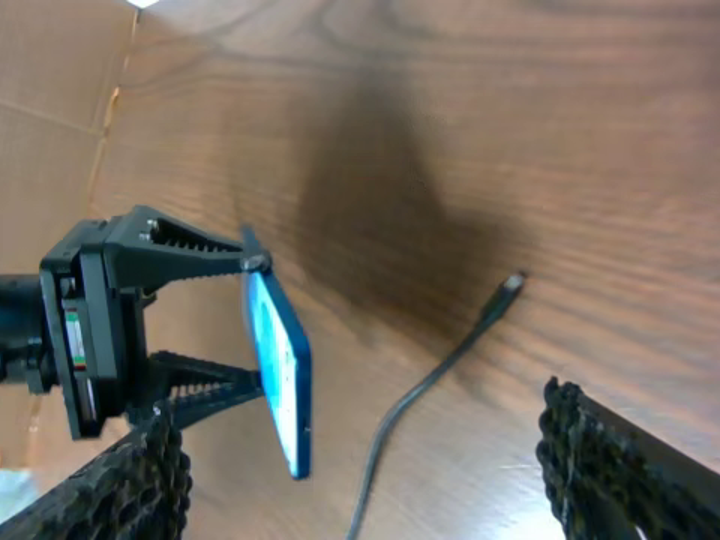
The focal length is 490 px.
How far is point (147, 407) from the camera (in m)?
0.27
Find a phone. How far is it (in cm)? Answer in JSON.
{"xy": [279, 338], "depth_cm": 22.1}
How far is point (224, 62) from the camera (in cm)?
54.8
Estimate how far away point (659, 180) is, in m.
0.22
